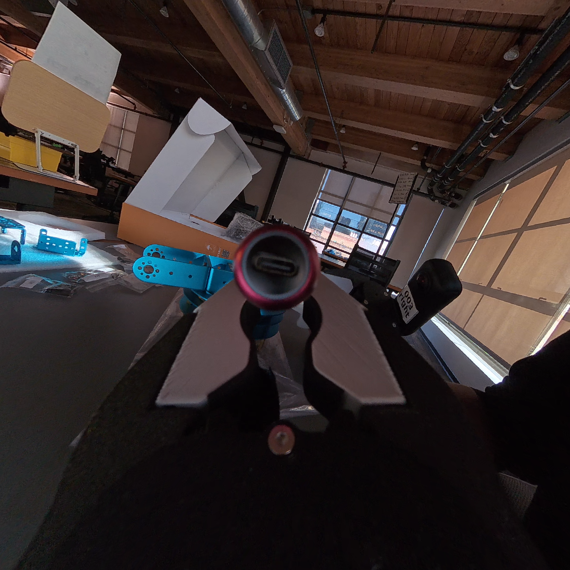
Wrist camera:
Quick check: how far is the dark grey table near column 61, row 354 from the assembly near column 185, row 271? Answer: 0.12 metres.
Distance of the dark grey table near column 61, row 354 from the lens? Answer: 0.20 metres.
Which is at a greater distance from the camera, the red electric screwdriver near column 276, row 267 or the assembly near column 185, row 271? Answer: The assembly.
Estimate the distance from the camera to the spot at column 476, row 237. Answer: 3.84 metres.
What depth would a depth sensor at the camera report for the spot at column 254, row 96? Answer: 4.02 metres.
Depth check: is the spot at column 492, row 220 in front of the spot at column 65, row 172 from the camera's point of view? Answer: Nope.
